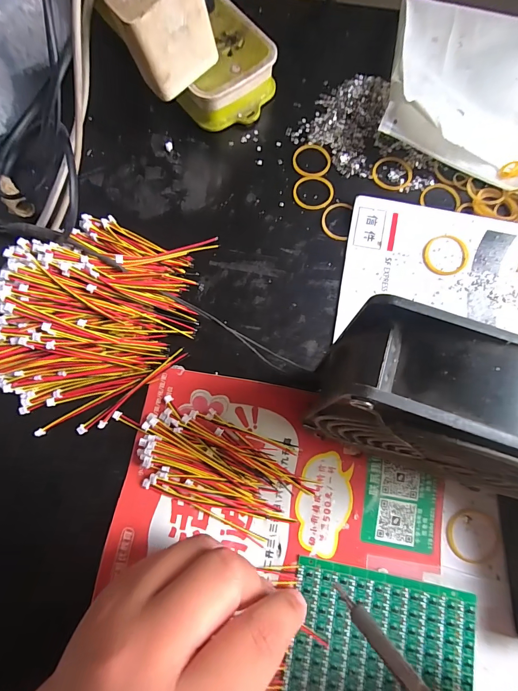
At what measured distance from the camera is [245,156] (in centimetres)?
27.2

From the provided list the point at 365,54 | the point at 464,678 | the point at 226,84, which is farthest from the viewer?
the point at 365,54

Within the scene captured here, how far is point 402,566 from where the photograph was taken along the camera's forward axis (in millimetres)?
205

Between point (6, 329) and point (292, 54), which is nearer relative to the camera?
point (6, 329)

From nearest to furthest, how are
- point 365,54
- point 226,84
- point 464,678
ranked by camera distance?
point 464,678 < point 226,84 < point 365,54

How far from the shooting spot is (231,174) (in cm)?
27.0

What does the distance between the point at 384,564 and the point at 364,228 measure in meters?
0.225

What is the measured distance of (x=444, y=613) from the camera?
0.628 feet

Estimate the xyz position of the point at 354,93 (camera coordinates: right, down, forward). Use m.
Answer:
(0.079, -0.208, 0.281)

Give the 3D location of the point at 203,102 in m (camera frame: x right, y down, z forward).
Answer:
(-0.042, -0.182, 0.256)

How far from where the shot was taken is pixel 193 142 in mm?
276

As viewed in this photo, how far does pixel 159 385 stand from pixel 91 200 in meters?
0.157

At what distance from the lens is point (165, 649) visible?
12.3 centimetres

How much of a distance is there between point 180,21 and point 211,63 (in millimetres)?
36

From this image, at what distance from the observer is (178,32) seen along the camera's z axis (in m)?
0.216

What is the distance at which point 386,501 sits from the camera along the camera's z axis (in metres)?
0.212

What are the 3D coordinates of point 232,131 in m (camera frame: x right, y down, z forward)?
(-0.021, -0.175, 0.278)

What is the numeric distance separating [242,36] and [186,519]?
34.7 cm

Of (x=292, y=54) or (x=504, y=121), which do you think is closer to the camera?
(x=504, y=121)

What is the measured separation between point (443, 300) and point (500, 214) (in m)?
0.090

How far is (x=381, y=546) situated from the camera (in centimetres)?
20.8

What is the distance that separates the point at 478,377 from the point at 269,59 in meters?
0.274

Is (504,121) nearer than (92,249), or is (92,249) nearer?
(92,249)
